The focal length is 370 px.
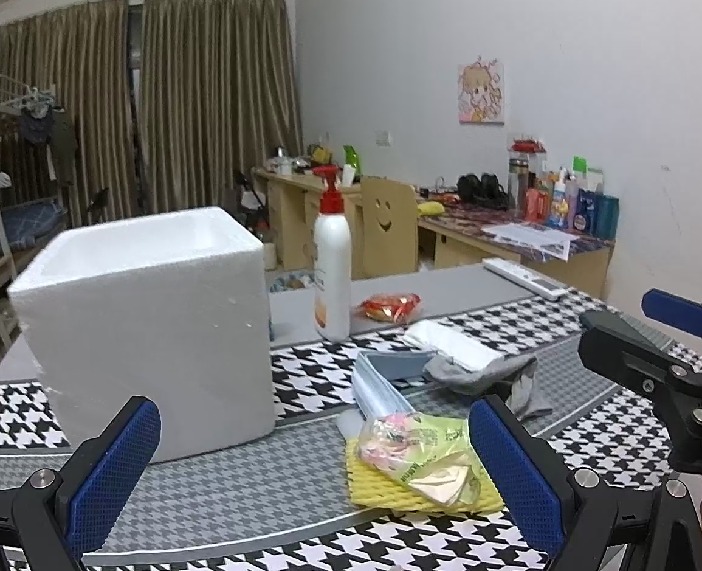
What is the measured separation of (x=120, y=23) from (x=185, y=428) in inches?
160.68

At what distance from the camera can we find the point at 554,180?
1.194 metres

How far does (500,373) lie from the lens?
309 mm

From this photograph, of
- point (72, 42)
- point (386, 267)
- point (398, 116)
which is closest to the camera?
point (386, 267)

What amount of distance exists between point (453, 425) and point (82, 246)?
35.7 cm

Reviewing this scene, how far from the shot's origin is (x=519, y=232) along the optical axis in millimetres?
1012

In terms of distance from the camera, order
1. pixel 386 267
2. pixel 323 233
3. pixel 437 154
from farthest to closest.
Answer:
pixel 437 154, pixel 386 267, pixel 323 233

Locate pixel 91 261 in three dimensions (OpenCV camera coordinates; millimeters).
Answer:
(-250, -24, 300)

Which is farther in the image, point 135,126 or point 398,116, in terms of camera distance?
point 135,126

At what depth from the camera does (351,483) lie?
0.704 ft

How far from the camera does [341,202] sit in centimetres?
40.2

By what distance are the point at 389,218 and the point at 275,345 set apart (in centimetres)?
95.7

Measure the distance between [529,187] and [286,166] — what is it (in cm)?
197.5

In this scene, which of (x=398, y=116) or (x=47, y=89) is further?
(x=47, y=89)

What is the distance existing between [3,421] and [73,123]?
3.726 m

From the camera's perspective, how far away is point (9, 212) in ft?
7.507

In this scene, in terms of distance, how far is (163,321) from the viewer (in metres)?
0.211

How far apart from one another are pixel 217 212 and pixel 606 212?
1227 millimetres

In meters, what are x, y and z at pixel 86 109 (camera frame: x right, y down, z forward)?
(-2.498, -1.724, 2.637)

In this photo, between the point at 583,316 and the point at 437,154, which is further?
the point at 437,154

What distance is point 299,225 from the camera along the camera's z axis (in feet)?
8.982

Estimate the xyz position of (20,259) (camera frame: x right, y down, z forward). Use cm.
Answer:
(-229.1, -19.3, 185.1)

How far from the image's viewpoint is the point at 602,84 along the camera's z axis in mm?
952
